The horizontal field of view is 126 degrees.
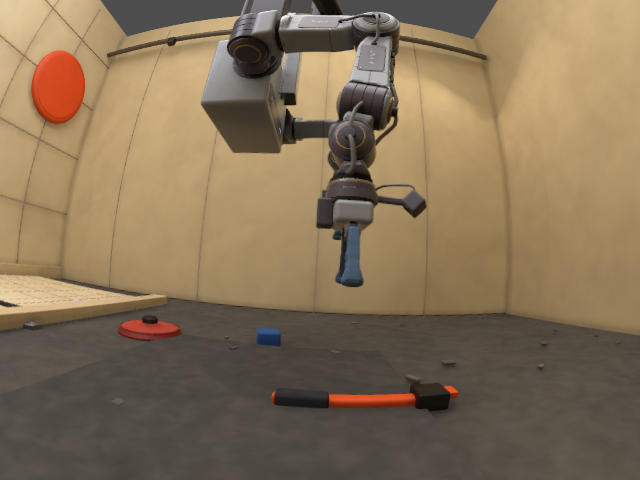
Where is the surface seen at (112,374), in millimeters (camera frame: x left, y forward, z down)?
(379, 400, 246)

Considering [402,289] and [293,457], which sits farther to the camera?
[402,289]

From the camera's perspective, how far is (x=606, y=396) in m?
0.301

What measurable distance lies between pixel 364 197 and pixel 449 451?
0.343 meters

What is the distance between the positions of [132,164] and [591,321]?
2.830m

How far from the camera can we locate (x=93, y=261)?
162.8cm

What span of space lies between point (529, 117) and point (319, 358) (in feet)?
5.968

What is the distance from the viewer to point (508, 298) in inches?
63.73

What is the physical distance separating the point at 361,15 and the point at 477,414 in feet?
2.356

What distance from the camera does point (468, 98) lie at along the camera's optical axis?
70.41 inches

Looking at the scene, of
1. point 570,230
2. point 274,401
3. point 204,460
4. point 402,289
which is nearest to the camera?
point 204,460

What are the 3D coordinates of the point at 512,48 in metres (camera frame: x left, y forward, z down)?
(-1.340, 1.411, -1.333)

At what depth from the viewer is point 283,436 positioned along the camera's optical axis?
1.048 ft

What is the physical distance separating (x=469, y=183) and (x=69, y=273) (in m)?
2.920

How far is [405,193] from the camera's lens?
169.7 cm

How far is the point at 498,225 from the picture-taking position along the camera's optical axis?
1.682 metres

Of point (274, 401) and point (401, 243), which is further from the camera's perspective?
point (401, 243)

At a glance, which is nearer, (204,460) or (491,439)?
(204,460)

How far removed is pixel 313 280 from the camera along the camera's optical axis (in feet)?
5.361

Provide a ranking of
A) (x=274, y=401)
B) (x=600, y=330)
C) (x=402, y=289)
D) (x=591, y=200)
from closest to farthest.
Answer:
(x=274, y=401), (x=600, y=330), (x=591, y=200), (x=402, y=289)

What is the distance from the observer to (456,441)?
0.994 ft

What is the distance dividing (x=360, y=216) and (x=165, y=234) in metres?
1.659

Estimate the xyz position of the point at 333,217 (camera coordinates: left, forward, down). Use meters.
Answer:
(-0.017, 0.360, -0.028)
